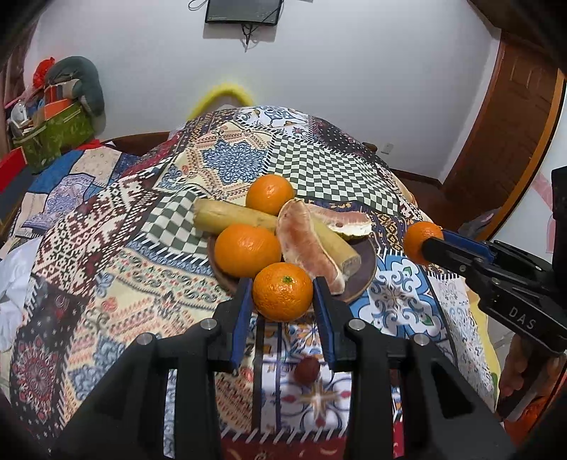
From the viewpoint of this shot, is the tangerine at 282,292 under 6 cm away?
No
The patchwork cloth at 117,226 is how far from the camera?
Approx. 21.1 cm
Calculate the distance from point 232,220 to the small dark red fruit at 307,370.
Approx. 16.2 cm
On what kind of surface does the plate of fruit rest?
On a patchwork-patterned cloth.
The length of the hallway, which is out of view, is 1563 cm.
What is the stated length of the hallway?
The stated length of the hallway is 1563 cm.
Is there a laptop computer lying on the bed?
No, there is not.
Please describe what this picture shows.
A black gripper is positioned over a bed with a patchwork-patterned cover, on which a plate holds orange citrus fruits, long pale yellow fruits and peeled pink citrus segments, while another black robotic device holds an orange fruit at the right.
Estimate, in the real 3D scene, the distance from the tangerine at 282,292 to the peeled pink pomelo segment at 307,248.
Approx. 10.9 cm
